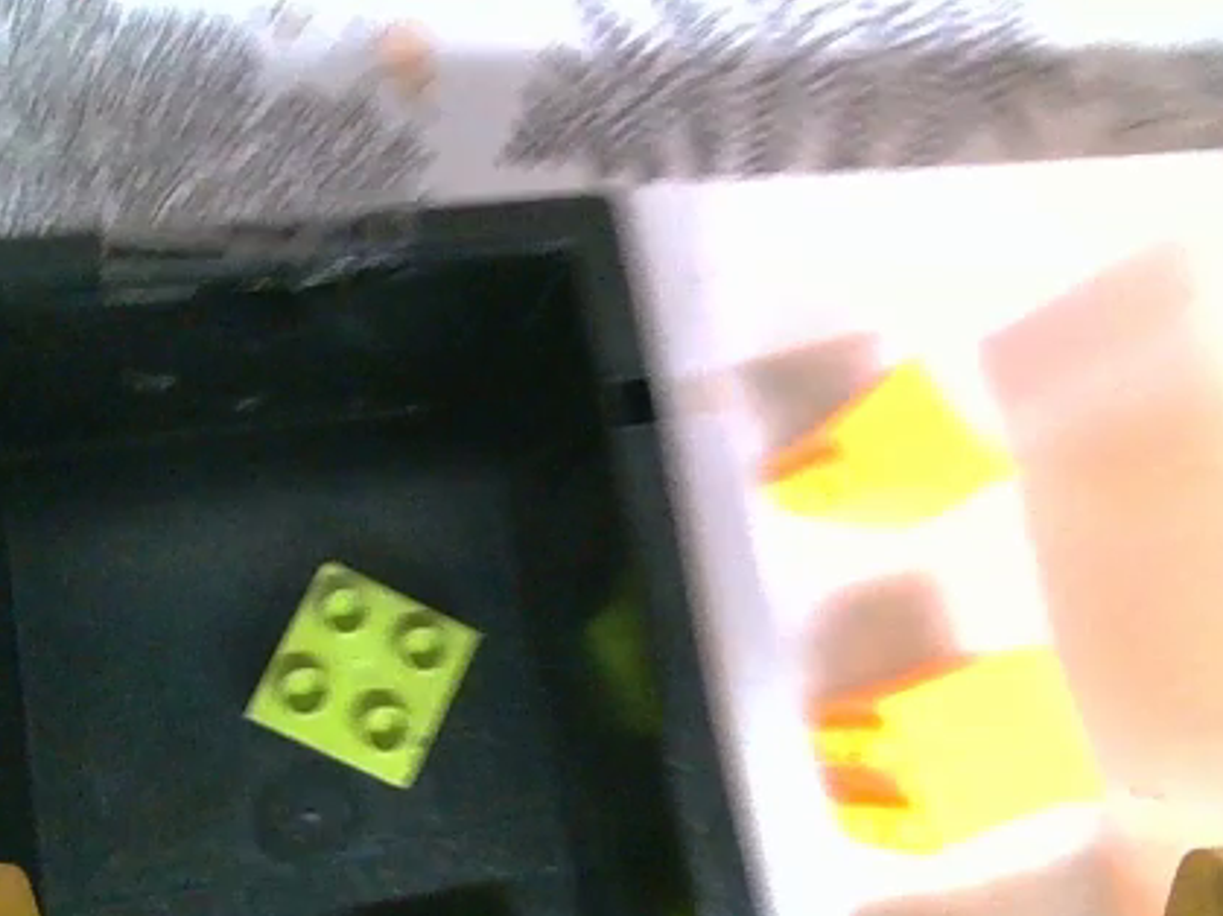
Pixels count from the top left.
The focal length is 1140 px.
### To place the black bin @ (x=74, y=462) at the green brick @ (x=366, y=669), which direction across the image would it travel, left or right?
Right.

### The gripper's maximum opening is 5.6 cm. Is the green brick @ (x=366, y=669) narrow enough to go between the fingers? Reply YES or NO.
YES.

### Which direction on screen, down or up, brings the black bin @ (x=74, y=462) to the green brick @ (x=366, y=669)?
Down.

